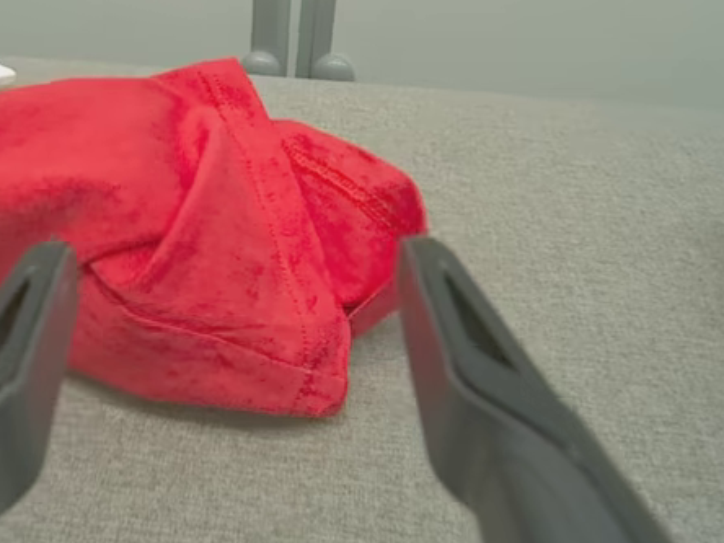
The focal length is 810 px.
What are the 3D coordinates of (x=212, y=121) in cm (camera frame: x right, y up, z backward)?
(-5.0, 5.1, -26.9)

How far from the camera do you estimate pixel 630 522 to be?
7.5 centimetres

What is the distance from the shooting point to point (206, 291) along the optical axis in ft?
0.728

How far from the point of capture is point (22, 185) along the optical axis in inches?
8.18

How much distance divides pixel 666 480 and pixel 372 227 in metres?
0.110

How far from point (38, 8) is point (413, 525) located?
66.5 cm

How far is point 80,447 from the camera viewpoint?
8.88 inches

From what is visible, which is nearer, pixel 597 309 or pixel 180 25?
pixel 597 309

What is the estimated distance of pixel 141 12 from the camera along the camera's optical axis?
723 mm

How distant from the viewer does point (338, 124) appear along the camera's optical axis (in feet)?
1.320

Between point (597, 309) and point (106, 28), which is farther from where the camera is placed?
point (106, 28)

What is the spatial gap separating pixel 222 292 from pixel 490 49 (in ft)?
1.982

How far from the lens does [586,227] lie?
35.0 centimetres

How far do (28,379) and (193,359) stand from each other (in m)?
0.144

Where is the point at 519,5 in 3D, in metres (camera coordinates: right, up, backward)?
(0.140, 0.239, -0.740)

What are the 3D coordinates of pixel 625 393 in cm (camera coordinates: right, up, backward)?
(8.1, -3.8, -27.8)

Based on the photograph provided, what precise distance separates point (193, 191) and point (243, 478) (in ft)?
0.271

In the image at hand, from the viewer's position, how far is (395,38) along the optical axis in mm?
759

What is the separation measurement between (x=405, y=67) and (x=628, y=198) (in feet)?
1.450

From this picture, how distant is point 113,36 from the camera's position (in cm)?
73.7
